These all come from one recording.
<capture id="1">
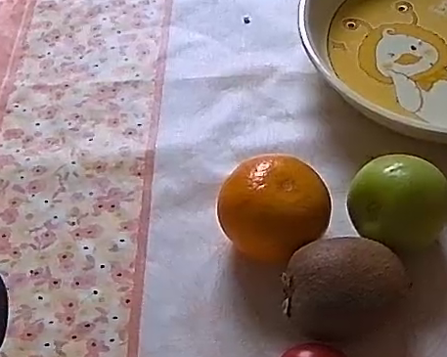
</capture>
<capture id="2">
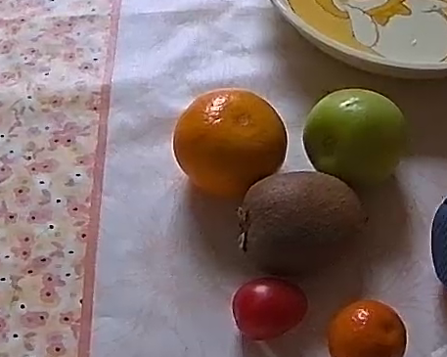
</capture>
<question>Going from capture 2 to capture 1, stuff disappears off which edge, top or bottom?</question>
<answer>Bottom</answer>
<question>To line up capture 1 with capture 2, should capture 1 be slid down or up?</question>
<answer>Up</answer>
